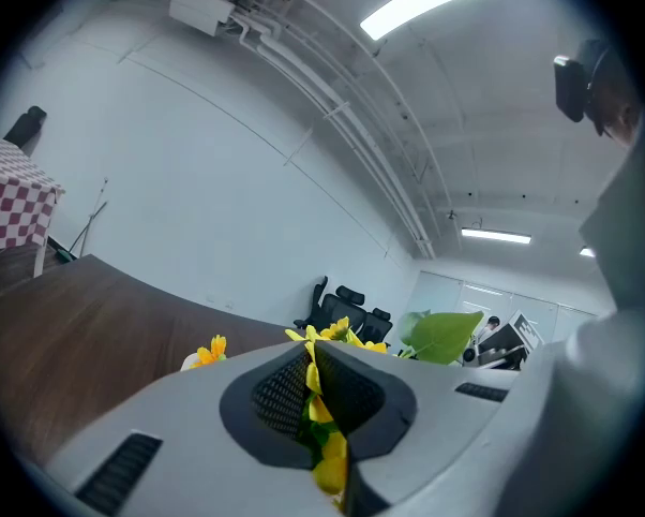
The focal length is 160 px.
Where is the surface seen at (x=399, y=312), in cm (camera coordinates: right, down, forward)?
(184.1, 130.0, 358.1)

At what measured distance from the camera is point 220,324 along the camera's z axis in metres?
0.493

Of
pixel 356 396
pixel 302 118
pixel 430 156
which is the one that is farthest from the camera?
pixel 430 156

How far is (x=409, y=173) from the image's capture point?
270.2 centimetres

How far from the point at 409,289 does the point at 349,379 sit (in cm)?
418.2

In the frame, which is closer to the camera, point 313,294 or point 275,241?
point 275,241

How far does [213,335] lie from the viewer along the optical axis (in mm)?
416

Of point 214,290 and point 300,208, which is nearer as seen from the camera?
point 214,290

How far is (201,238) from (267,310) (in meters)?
1.086

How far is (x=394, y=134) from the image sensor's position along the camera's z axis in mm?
1778

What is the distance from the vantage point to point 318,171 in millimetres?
1924

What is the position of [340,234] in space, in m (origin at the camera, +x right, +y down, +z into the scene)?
(0.255, -0.347, 2.291)

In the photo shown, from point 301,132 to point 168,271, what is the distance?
2145 mm

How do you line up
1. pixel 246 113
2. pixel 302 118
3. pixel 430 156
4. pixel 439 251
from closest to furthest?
pixel 246 113 → pixel 302 118 → pixel 430 156 → pixel 439 251

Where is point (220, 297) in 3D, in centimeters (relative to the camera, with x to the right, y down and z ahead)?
(-107.7, 41.8, 150.1)

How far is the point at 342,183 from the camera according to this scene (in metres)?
2.172

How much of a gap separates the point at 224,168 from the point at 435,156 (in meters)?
3.131

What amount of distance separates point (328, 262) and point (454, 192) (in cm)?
289.2

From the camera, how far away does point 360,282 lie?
2.702 m

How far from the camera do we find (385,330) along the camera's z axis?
2.488 meters

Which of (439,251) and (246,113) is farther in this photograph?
(439,251)

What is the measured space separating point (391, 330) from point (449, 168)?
3.548 m

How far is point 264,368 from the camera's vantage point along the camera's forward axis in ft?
0.219
